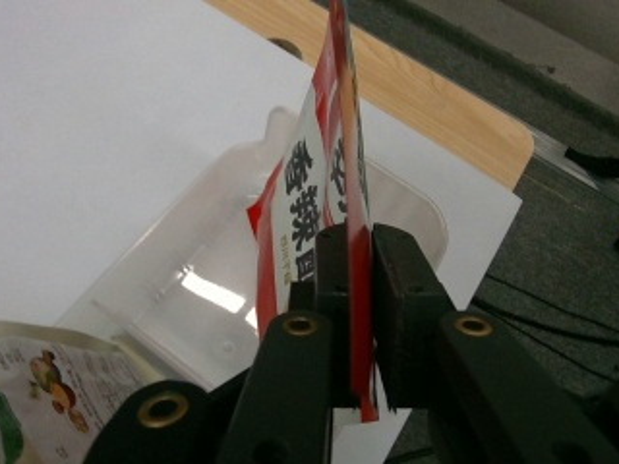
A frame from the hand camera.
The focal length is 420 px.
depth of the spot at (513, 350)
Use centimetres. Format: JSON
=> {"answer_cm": 6.2}
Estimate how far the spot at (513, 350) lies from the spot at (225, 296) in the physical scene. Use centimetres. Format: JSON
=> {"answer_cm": 24.0}
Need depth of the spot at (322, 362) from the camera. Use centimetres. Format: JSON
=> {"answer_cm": 6.2}
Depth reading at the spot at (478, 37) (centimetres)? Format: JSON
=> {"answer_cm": 127.6}
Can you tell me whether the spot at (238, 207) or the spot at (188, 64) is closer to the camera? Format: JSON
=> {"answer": "spot at (238, 207)"}
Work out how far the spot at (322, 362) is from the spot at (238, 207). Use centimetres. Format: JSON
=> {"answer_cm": 25.7}
